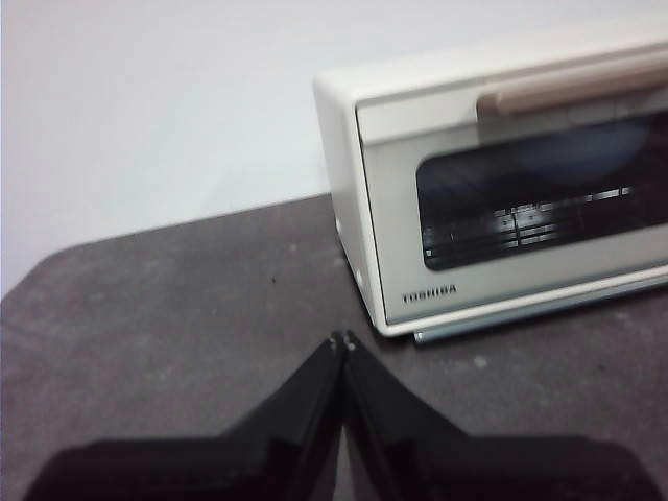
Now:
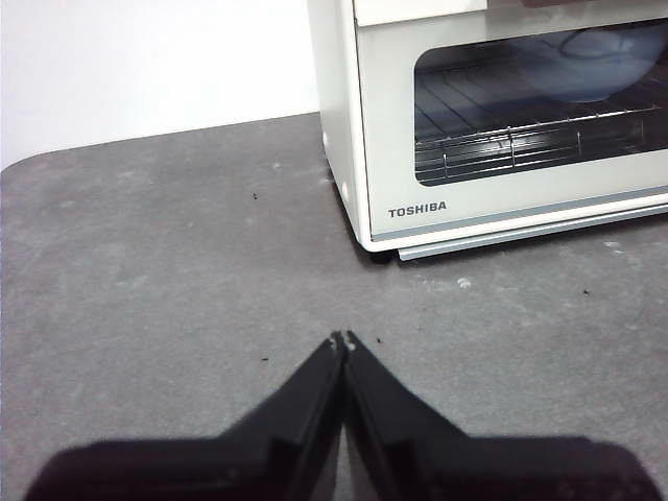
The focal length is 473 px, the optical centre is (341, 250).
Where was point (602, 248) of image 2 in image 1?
[614, 322]
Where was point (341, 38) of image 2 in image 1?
[349, 149]
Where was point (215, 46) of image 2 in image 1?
[234, 141]
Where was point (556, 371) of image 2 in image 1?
hidden
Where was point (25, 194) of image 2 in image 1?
[58, 288]
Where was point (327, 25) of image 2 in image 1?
[335, 134]
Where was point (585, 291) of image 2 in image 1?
[600, 367]
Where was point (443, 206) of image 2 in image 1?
[453, 288]
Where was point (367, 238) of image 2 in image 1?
[383, 322]
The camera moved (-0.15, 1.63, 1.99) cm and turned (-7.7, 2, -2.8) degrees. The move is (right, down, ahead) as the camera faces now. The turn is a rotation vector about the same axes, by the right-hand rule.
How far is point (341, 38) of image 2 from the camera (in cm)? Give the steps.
In image 1: (349, 149)
Lens distortion: small
With the camera's turn undone = (349, 149) rotated by (7.7, -2, 2.8) degrees = (339, 80)
Disparity in y = 80 - 38 = 42 px
Pixels from centre = 80 - 250 = -170 px
Depth = (focal length * move down - pixels from centre * move ahead) / disparity = (473 * 1.63 - (-170) * 1.99) / 42 = (770.99 - (-338.3)) / 42 = 1109.29 / 42 = 26.4 cm
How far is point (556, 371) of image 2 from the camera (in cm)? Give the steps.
In image 1: hidden, so can't triangulate
Estimated depth: about 26.9 cm
